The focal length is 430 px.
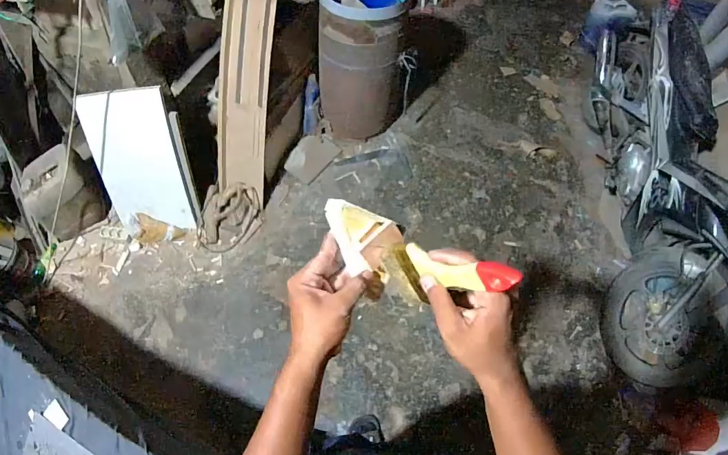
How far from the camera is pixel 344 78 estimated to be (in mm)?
1546

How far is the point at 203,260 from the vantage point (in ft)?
5.224

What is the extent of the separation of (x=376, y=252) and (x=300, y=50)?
1.419 metres

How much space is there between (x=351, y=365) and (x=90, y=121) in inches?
49.91

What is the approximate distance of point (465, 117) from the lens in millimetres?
1960

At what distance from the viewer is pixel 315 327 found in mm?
435

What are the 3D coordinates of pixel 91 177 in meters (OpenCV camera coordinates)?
(-1.089, -0.210, 1.431)

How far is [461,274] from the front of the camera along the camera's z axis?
0.378m

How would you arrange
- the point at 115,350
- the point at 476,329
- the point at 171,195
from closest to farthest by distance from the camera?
the point at 476,329
the point at 115,350
the point at 171,195

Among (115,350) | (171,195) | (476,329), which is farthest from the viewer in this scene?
(171,195)

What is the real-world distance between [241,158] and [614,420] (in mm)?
1783

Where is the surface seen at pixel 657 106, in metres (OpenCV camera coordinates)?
(1.164, -0.509, 1.361)

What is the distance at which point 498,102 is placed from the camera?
1985 millimetres

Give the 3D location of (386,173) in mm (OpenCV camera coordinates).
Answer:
(92, -230, 1791)

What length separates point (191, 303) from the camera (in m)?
1.516

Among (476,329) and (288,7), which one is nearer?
(476,329)

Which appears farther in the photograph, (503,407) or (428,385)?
(428,385)

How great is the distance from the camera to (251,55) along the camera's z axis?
4.403ft

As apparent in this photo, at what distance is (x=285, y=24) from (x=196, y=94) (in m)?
0.490

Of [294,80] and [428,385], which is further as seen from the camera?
[294,80]

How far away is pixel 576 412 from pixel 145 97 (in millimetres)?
1881

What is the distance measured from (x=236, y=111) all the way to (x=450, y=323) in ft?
4.318

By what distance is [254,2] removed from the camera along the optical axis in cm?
122.6
